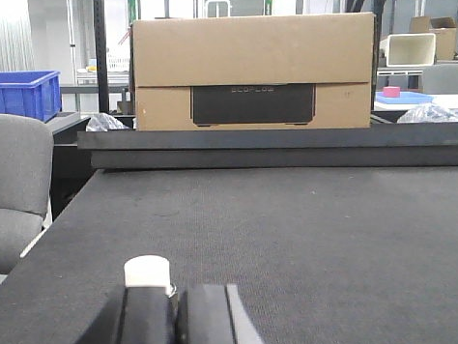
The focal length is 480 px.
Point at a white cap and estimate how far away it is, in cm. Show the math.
Position in the image: (150, 272)
Edge pixels: (124, 267), (170, 277)
Apparent size = √((170 − 124)² + (277 − 267)²) = 47 px
Physical size ≈ 3.4 cm
Distance from the camera = focal length × physical size ÷ apparent size = 480 × 3.4 ÷ 47 = 34.7 cm
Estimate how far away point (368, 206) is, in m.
0.721
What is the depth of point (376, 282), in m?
0.493
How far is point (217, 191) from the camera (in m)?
0.819
